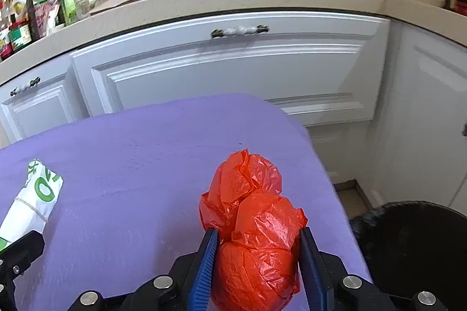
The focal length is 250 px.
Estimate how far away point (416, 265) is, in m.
0.310
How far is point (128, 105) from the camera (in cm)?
51.8
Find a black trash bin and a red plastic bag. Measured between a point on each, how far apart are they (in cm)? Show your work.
Black trash bin: at (416, 247), depth ≈ 30.7 cm
Red plastic bag: at (243, 173), depth ≈ 12.8 cm
Offset in the image plane ≈ 26.3 cm
Depth offset = 30.7 − 12.8 = 17.9 cm
Total distance = √(offset in the image plane² + depth offset²) = √(26.3² + 17.9²) = 31.8 cm
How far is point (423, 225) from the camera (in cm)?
29.5
